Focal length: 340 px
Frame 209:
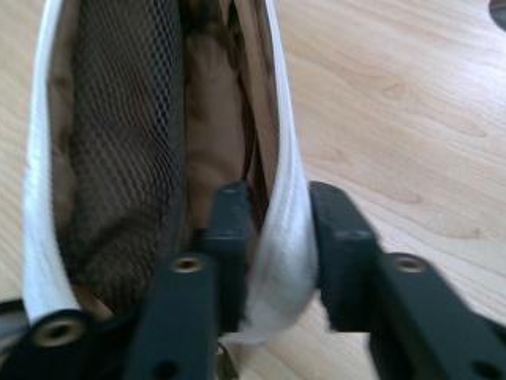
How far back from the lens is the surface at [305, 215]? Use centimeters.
8.6 cm.
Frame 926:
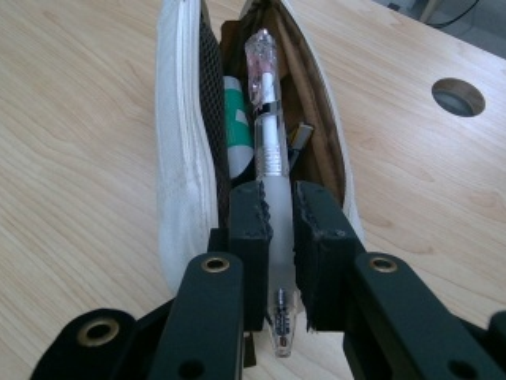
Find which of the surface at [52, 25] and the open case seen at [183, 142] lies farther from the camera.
The surface at [52, 25].
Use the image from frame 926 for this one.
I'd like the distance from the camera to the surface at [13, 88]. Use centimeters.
29.7 cm.
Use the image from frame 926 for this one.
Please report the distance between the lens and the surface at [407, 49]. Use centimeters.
35.3 cm.
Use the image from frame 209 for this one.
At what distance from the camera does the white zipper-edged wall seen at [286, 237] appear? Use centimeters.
8.2 cm.
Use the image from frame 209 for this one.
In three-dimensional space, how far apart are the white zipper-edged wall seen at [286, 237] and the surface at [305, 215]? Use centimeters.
0.8 cm.
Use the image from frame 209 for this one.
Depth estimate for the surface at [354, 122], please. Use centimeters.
21.3 cm.
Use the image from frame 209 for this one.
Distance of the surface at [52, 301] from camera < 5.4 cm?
No.
